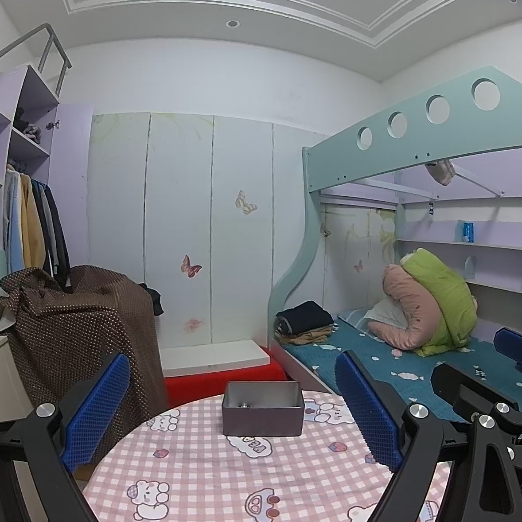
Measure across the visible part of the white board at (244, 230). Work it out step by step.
True size ≈ 39.6 cm
Opposite edges: (211, 230), (272, 230)
Apparent size = 272 − 211 = 61 px
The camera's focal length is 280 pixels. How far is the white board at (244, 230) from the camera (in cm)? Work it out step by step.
Depth = focal length × true size ÷ apparent size = 280 × 39.6 ÷ 61 = 181.8 cm
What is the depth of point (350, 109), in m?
1.804
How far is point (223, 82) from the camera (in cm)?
153.6
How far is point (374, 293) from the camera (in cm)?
201.9
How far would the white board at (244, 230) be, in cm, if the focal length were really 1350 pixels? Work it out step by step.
Depth = focal length × true size ÷ apparent size = 1350 × 39.6 ÷ 61 = 876.4 cm
